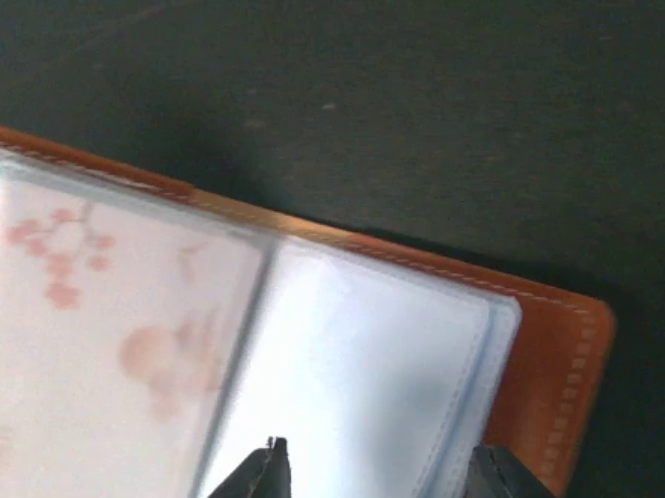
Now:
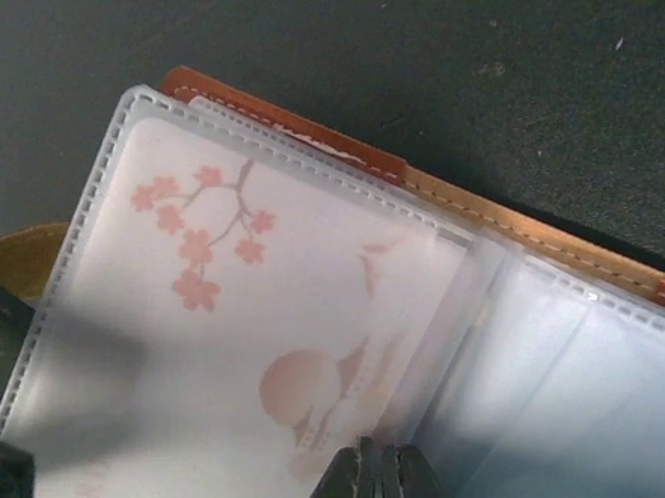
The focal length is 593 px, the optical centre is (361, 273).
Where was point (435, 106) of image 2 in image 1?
[223, 150]
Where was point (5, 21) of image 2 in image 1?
out of view
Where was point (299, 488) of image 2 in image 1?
[155, 427]
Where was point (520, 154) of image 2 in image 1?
[281, 180]
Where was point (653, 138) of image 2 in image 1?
[356, 165]
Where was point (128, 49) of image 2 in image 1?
out of view
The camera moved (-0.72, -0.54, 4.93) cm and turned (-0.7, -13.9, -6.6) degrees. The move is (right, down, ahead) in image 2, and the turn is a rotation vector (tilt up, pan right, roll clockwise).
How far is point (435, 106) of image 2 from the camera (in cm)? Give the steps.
In image 1: (223, 150)
Lens distortion: small
Without the rotation = (223, 150) rotated by (0.7, 13.9, 6.6) degrees = (384, 139)
Parallax in x = 384 − 435 = -51 px
Pixels from centre = 384 − 361 = 23 px
Depth = (focal length × move right − pixels from centre × move ahead) ÷ parallax = (593 × (-0.72) − 23 × 4.93) ÷ (-51) = (-426.96 − 113.39) ÷ (-51) = -540.35 ÷ (-51) = 10.6 cm
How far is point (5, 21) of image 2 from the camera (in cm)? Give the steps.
In image 1: out of view, so can't triangulate
Depth by eye ≈ 19.7 cm
